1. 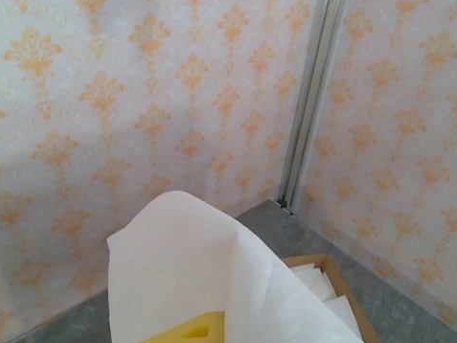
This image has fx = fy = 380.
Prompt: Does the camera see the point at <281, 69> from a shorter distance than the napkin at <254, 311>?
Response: nope

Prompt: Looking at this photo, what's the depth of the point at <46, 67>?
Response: 42.4 centimeters

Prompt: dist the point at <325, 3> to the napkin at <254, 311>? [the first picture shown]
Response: 68.4 centimeters

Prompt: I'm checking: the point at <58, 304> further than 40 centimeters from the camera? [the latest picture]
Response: yep

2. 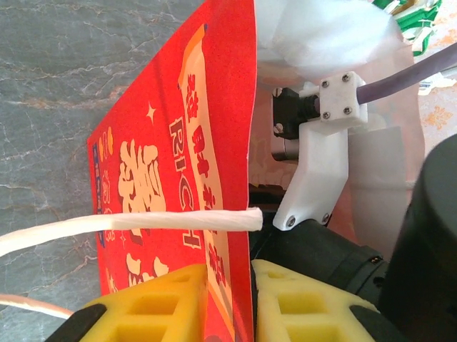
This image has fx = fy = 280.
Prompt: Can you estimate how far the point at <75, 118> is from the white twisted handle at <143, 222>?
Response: 25.7 centimeters

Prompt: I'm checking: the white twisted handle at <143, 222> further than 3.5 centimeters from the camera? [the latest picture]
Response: yep

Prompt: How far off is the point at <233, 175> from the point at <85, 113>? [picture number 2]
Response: 27.3 centimeters

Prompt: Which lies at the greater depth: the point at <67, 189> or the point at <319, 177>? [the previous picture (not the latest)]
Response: the point at <319, 177>

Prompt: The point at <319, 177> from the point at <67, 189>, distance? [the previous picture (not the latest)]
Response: 53.1 centimeters

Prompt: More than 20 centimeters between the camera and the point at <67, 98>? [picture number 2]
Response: yep

